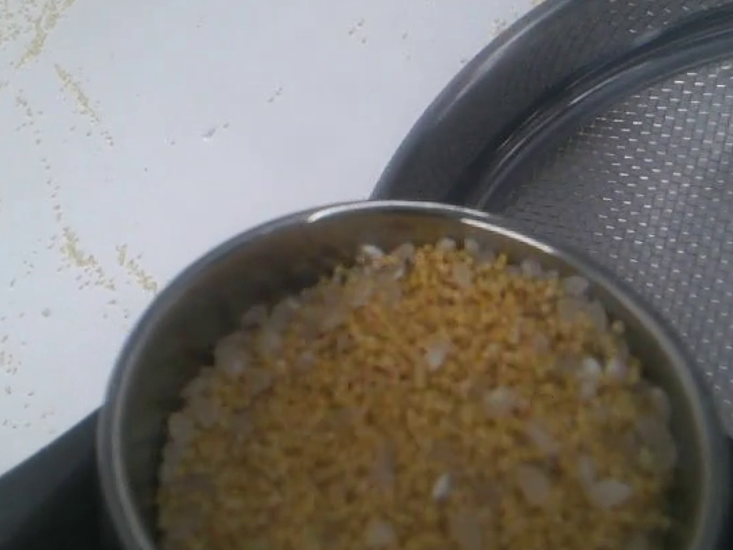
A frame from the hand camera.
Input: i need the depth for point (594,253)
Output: Somewhere near 176 mm.
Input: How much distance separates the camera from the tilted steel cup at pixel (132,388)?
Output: Depth: 85 mm.
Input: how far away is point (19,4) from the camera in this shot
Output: The depth is 354 mm.
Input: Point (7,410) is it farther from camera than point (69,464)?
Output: yes
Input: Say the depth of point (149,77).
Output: Estimated at 293 mm.
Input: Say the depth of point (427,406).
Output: About 88 mm.
